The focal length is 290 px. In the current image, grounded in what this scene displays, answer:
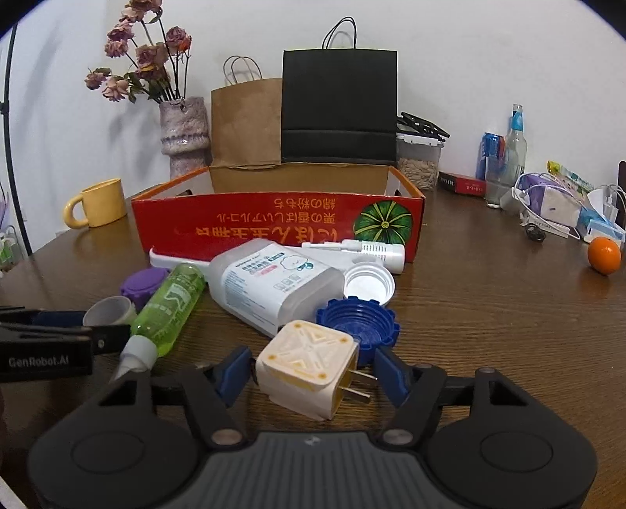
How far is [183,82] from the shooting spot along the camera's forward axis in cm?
62.9

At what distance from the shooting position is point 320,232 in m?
0.292

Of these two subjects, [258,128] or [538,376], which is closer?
[538,376]

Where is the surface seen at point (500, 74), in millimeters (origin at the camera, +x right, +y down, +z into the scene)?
(489, -545, 494)

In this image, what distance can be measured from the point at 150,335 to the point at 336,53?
63.7 cm

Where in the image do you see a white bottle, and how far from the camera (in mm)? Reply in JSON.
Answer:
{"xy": [274, 286], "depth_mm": 184}

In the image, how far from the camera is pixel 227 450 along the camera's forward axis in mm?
53

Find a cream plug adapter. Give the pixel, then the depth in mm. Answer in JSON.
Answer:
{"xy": [305, 360], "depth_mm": 140}

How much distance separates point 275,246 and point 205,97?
0.703 meters

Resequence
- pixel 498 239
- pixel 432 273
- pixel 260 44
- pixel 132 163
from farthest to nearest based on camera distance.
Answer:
pixel 132 163
pixel 260 44
pixel 498 239
pixel 432 273

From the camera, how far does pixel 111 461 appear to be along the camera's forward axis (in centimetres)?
3.9

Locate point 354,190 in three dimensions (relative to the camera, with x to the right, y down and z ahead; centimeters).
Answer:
(7.0, -15.8, 48.1)

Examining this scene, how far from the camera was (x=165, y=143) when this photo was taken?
0.621 metres

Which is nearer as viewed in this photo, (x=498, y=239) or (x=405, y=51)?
(x=498, y=239)

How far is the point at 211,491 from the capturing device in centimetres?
3.9

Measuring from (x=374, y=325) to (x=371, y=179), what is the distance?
13.90 inches

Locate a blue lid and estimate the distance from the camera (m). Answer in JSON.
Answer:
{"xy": [358, 321], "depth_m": 0.191}

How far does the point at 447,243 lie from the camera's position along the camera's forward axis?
0.348 m

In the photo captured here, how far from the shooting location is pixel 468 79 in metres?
0.529

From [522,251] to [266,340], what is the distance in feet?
1.215
